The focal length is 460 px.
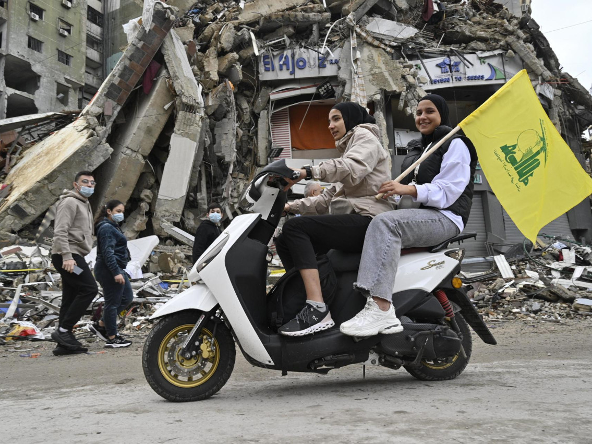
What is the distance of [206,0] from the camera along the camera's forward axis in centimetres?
1959

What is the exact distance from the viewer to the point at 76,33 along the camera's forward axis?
39011 mm

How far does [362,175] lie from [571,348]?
353 centimetres

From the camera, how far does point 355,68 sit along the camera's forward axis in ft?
59.4

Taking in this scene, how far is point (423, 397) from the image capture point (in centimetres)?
259

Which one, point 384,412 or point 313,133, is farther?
point 313,133

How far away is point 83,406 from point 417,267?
215 cm

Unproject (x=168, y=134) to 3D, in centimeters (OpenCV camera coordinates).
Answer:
(-393, -268, 1427)

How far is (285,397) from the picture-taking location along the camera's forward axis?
107 inches

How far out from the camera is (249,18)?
18473 millimetres

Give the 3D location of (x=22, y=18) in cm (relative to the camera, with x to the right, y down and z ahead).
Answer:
(-2026, -1505, 3428)

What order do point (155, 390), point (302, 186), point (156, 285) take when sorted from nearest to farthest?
point (155, 390)
point (156, 285)
point (302, 186)

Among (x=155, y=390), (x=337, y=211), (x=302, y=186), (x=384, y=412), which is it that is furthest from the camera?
(x=302, y=186)

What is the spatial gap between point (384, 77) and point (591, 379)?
16.7 meters

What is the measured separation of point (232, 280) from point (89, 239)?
3.37 m

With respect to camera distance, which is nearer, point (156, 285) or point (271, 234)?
point (271, 234)

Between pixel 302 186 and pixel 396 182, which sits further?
pixel 302 186

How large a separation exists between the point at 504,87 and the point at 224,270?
2545 mm

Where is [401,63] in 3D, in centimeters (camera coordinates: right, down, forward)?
(425, -634, 1868)

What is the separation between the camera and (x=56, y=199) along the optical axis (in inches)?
456

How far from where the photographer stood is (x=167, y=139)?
47.2ft

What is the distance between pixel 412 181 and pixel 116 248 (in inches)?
155

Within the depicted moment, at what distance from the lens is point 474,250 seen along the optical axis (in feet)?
62.6
